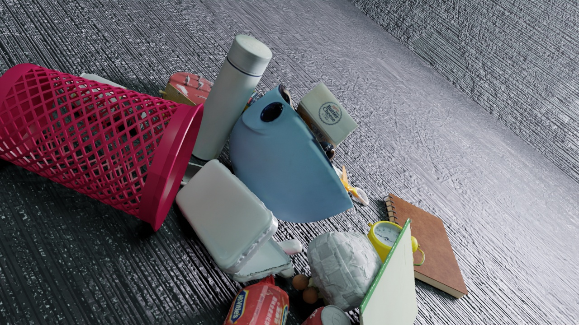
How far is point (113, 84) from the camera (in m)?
0.661
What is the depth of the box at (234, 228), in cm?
59.2
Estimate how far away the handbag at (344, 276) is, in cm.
60.4
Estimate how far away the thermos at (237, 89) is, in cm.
71.4
